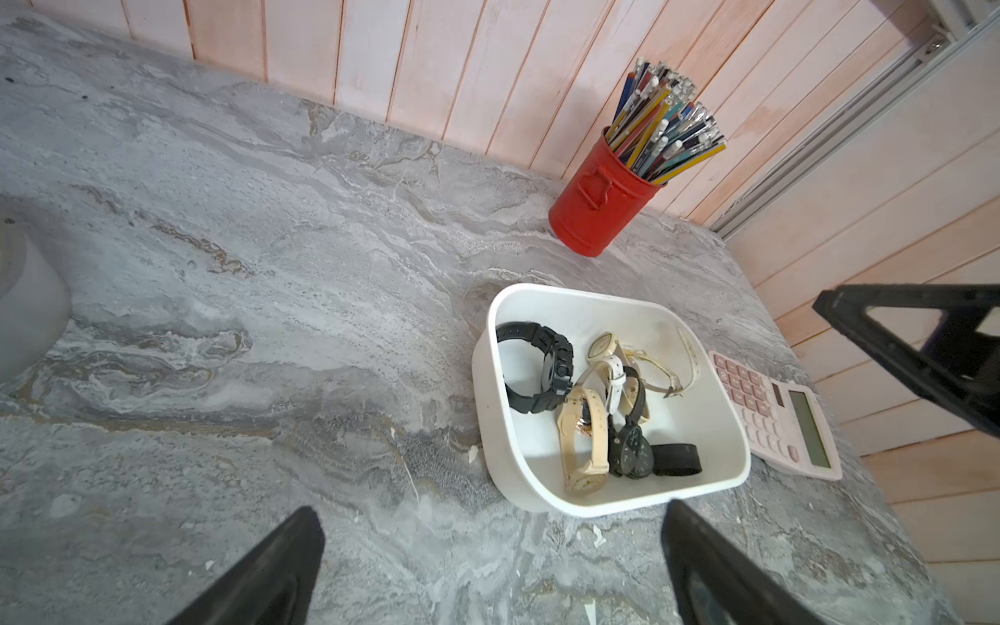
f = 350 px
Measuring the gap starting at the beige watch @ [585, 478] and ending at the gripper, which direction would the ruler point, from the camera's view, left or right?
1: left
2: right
1
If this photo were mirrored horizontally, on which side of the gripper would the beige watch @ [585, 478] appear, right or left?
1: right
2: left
2
